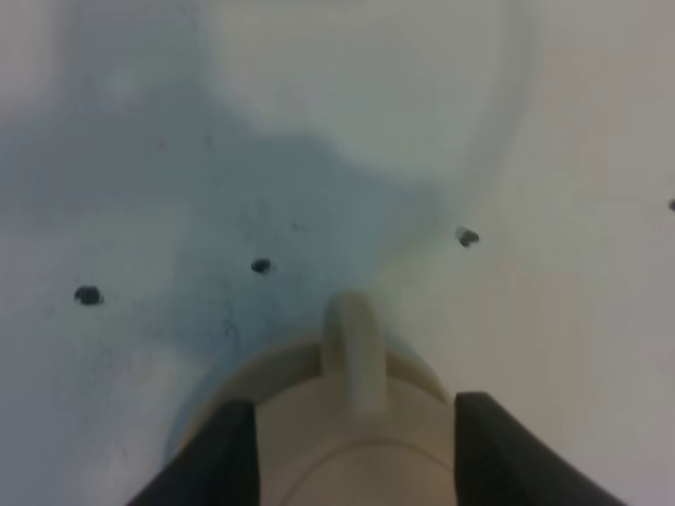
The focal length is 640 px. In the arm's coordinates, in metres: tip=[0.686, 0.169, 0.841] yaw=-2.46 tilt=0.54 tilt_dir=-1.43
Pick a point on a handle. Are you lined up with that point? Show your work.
Handle: at (352, 345)
Going straight down, the gripper lands at: (267, 363)
Error right in the image ≈ 0.017 m
Error up in the image ≈ 0.008 m
Image right, in the arm's axes = (cos(yaw), sin(yaw)) = (cos(-2.46), sin(-2.46)) = (-0.777, -0.630)
Image up, in the arm's axes = (-sin(yaw), cos(yaw)) = (0.630, -0.777)
Move = error right · image right + error up · image up = 0.017 · (-0.777, -0.630) + 0.008 · (0.630, -0.777) = (-0.008, -0.017) m
Target = tip + move = (0.686, 0.169) + (-0.008, -0.017) = (0.678, 0.152) m
Length of the move = √((-0.008)² + (-0.017)²) = 0.019 m
Lined up (within 0.02 m)? 0.019 < 0.02, so yes
